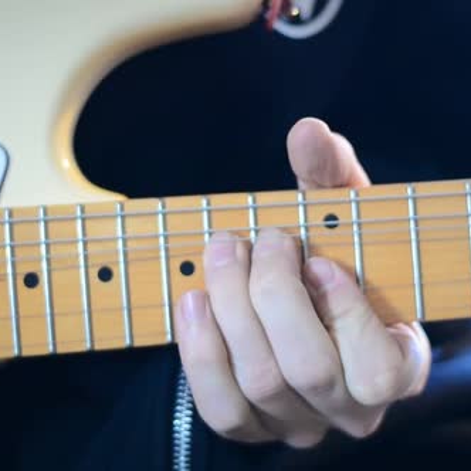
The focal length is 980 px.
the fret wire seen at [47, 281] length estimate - 0.05 m
